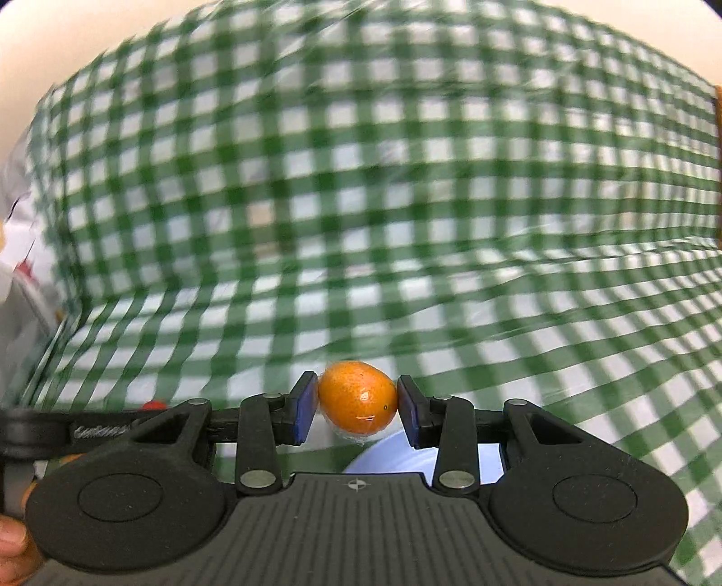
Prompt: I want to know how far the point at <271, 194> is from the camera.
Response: About 16.3 in

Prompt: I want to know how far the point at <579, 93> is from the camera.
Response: About 14.4 in

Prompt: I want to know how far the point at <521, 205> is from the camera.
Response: About 17.3 in

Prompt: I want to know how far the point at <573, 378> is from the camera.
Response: About 10.3 in

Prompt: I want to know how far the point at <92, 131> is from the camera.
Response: About 13.3 in

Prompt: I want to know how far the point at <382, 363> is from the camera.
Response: About 12.2 in

